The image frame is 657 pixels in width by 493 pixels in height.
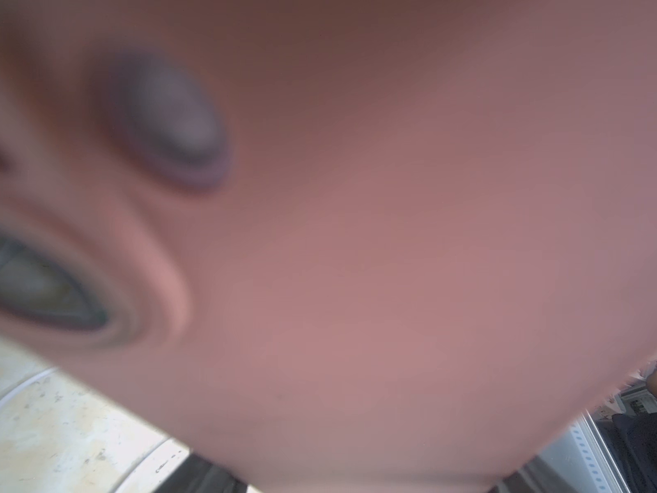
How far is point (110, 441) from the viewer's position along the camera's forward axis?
24.2 cm

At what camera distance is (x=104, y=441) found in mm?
240

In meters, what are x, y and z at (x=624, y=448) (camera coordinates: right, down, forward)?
(0.716, 0.456, 0.580)

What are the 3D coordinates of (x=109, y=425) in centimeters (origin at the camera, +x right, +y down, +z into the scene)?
(-18.6, 14.3, 24.8)

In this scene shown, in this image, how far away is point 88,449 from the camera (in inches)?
9.21

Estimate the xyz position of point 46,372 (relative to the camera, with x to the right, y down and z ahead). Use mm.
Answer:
(-239, 100, 254)

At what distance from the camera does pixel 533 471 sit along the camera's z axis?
0.066m

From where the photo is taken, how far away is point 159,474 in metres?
0.240

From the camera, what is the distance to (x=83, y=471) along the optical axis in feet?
0.742

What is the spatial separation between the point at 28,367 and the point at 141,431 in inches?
4.08

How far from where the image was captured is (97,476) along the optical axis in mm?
227

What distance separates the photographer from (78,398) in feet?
0.824

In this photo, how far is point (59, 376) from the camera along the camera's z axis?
25.6 cm

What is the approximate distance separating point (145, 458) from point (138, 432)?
0.022 m
